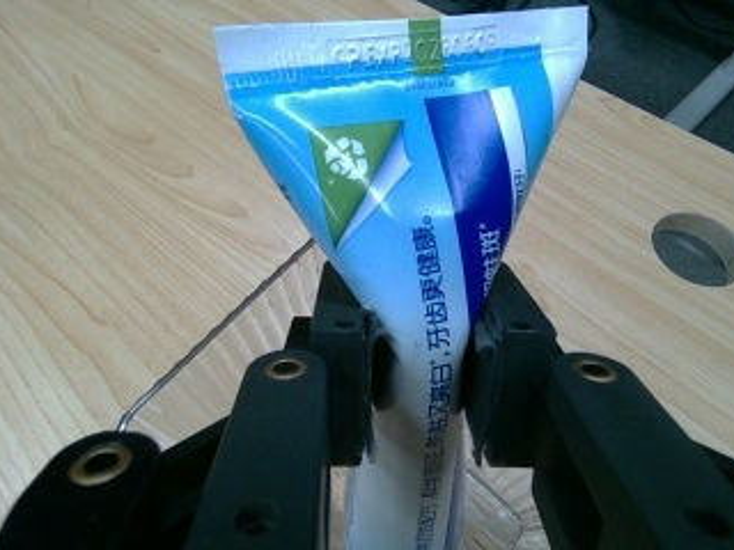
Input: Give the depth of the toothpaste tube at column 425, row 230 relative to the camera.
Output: 0.080 meters
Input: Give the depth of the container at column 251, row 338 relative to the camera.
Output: 0.143 meters
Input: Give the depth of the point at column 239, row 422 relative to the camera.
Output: 0.061 meters
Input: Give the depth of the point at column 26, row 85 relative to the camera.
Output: 0.354 meters
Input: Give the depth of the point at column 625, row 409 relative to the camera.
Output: 0.064 meters
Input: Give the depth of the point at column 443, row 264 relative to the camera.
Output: 0.081 meters
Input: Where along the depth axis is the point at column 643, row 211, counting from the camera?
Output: 0.288 meters
